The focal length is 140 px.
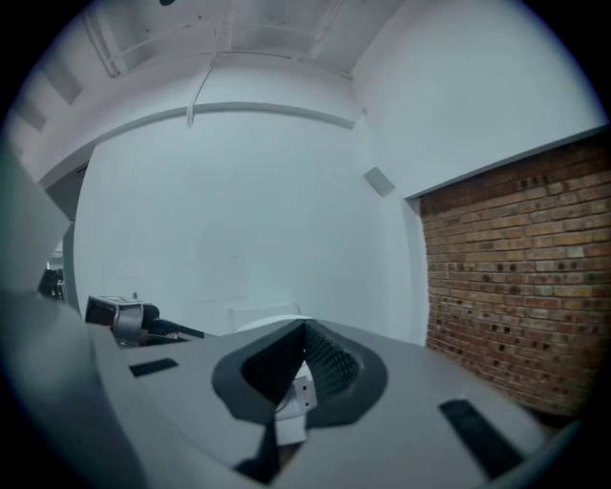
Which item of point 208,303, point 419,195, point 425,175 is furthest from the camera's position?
point 419,195

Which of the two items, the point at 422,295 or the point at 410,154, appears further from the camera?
the point at 422,295

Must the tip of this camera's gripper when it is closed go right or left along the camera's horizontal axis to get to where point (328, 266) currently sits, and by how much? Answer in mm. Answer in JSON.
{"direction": "right", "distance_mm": 134}

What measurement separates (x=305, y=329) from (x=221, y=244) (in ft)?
2.31

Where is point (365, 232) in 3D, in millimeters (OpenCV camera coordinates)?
(383, -83, 903)

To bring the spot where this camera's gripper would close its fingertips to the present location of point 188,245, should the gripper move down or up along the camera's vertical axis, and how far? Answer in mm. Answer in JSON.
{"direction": "up", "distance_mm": 50}

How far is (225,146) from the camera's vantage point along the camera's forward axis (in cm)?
68.7

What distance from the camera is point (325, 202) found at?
836mm

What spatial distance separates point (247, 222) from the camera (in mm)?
701

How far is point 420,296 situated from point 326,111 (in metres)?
1.52

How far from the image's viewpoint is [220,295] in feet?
2.07

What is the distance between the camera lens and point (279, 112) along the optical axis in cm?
79.5

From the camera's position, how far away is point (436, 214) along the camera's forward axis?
29.92 inches

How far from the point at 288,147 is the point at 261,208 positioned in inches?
17.51

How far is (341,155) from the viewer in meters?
0.91

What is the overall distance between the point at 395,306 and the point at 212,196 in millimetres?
1352

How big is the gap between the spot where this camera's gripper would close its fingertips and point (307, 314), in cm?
72.0

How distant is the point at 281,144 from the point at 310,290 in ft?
2.93

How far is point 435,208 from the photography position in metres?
0.76

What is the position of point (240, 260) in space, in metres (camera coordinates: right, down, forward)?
(-0.329, 0.074, 0.677)

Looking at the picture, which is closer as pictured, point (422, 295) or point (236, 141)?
point (236, 141)

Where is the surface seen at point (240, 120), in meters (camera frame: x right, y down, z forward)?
(-0.433, -0.812, 0.719)

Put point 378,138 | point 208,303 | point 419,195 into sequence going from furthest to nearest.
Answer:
point 378,138, point 419,195, point 208,303

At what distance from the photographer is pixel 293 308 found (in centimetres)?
70.5

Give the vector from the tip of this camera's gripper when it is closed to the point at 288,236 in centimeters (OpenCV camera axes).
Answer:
(-8.7, -10.0, 64.9)

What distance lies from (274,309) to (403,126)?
1.42m

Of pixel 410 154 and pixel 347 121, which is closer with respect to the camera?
pixel 410 154
